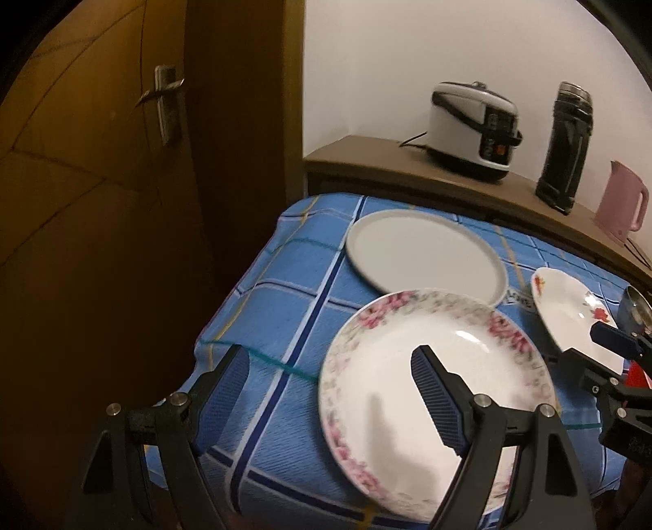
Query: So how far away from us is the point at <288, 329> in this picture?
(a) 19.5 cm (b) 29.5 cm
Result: (a) 19.5 cm
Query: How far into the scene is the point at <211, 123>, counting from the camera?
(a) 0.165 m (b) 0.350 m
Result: (b) 0.350 m
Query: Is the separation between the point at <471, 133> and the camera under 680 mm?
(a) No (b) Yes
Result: (b) Yes
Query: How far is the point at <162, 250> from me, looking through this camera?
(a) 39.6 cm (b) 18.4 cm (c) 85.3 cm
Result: (a) 39.6 cm
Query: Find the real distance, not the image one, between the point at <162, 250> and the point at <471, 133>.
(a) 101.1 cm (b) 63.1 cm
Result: (b) 63.1 cm
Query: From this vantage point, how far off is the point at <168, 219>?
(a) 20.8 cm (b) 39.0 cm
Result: (b) 39.0 cm
